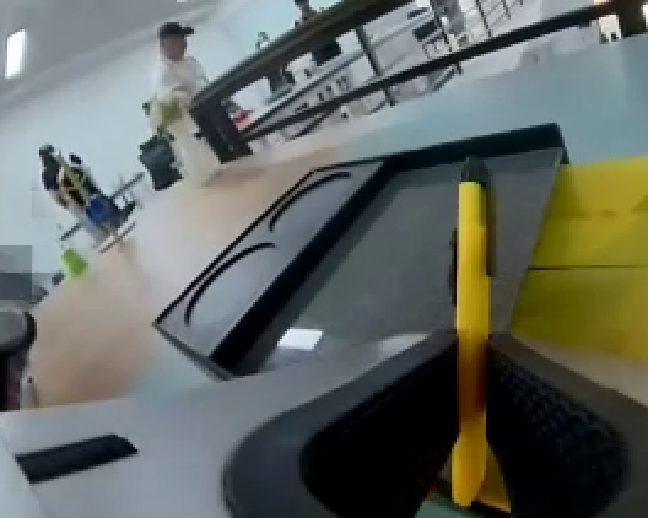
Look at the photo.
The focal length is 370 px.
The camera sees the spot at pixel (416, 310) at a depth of 17.1 cm.
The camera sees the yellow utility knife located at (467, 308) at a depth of 10.4 cm.
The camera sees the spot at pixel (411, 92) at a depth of 284.4 cm.
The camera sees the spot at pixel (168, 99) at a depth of 106.5 cm.
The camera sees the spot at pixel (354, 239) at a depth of 25.4 cm.
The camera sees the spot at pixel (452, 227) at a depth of 20.1 cm.
